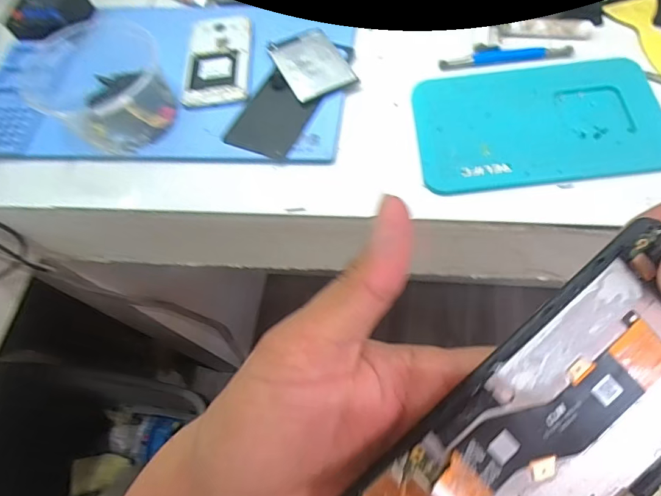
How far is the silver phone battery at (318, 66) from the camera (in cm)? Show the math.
Edge pixels: (296, 35), (329, 93)
True span ≈ 6.8 cm
Span in the image = √((329 − 296)² + (93 − 35)²) = 67 px
Focal length ≈ 440 px
Distance from the camera = focal length × true span / span in the image = 440 × 6.8 / 67 = 44.7 cm
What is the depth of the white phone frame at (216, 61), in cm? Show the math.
Edge pixels: (217, 17), (217, 105)
True span ≈ 9.2 cm
Span in the image = 105 − 17 = 88 px
Distance from the camera = focal length × true span / span in the image = 440 × 9.2 / 88 = 46.0 cm
